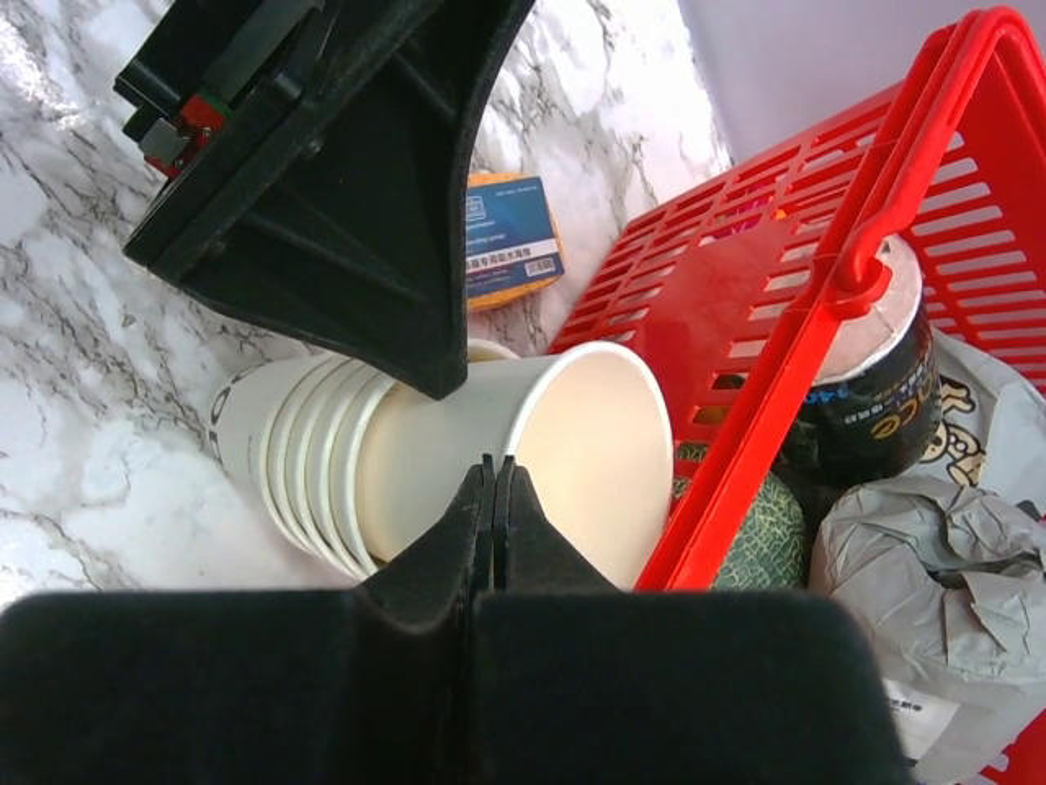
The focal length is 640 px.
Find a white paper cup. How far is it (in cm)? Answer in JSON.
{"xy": [579, 416], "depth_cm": 20.3}
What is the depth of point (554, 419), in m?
0.203
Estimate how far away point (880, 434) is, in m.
0.309
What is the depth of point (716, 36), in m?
0.477
